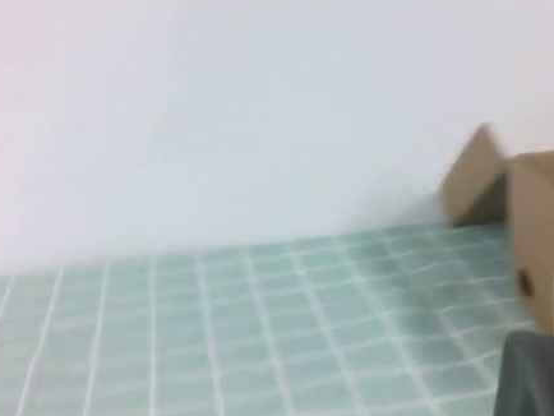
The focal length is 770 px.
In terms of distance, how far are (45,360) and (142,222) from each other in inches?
7.26

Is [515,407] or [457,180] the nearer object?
[515,407]

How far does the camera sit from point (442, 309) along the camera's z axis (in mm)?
610

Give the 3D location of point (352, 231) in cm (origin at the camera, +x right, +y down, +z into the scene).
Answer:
(7.5, 2.3, 76.4)

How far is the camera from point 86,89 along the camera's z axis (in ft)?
2.246

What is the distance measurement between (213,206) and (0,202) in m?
0.199

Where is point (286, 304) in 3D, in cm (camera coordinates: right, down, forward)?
(0.8, 8.1, 64.8)

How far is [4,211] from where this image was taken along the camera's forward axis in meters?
0.727

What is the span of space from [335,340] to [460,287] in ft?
0.407

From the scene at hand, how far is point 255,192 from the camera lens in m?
0.741

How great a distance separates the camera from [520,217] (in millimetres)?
577

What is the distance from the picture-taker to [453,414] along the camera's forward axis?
19.30 inches

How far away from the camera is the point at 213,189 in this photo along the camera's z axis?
73.6cm

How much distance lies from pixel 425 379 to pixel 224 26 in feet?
1.129

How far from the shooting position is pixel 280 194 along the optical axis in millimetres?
744

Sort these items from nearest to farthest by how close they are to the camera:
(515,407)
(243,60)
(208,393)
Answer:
(515,407) < (208,393) < (243,60)

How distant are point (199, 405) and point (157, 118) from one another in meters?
0.284

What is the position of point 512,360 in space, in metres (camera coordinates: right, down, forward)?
(0.032, 0.021, 0.107)

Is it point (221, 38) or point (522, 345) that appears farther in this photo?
point (221, 38)

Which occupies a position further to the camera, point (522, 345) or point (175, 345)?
point (175, 345)

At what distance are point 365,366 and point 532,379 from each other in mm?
464

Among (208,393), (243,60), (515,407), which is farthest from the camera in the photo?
(243,60)

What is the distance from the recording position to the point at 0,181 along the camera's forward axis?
71.4 centimetres
